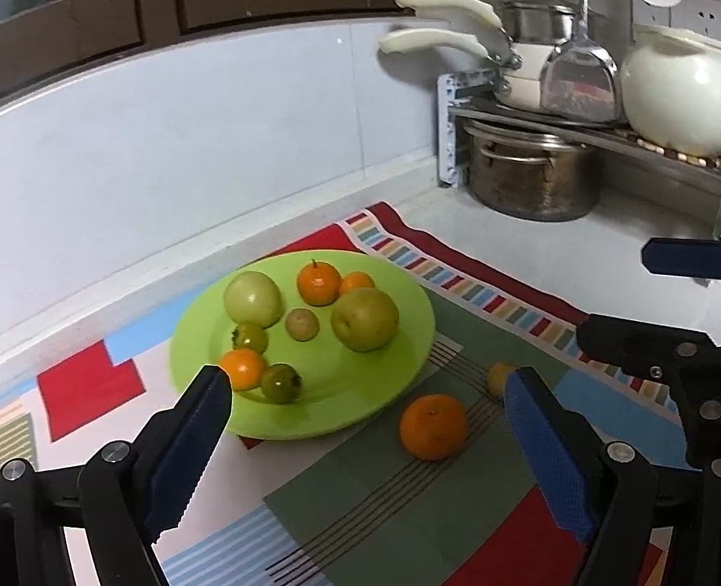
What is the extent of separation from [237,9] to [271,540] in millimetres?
490

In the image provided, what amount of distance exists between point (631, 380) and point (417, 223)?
12.29 inches

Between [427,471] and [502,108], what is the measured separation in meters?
0.42

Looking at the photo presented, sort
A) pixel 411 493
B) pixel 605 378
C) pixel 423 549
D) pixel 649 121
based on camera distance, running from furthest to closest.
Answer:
pixel 649 121 → pixel 605 378 → pixel 411 493 → pixel 423 549

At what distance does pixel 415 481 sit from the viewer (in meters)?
0.22

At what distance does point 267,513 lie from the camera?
213mm

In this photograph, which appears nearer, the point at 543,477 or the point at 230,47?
the point at 543,477

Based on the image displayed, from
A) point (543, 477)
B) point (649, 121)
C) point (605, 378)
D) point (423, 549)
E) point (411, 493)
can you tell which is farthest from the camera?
point (649, 121)

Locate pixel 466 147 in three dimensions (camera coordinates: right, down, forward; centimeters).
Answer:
(15.3, -20.8, 53.6)

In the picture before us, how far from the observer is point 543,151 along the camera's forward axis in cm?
40.6

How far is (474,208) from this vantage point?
1.676ft

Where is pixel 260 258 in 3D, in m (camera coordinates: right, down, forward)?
(-0.108, -0.036, 0.418)

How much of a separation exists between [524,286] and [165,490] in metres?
0.36

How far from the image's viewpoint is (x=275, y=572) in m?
0.18

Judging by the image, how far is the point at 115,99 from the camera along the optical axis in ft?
0.88

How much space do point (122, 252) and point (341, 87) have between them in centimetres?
29.8

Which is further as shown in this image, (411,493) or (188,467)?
(411,493)

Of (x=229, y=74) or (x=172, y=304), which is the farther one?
(x=172, y=304)

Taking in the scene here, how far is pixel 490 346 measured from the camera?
1.011ft

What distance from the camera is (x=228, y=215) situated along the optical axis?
15.60 inches

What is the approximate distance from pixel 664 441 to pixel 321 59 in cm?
47.8

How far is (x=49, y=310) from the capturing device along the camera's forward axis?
0.986 ft

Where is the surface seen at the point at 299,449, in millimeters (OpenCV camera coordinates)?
(-40, 105, 251)
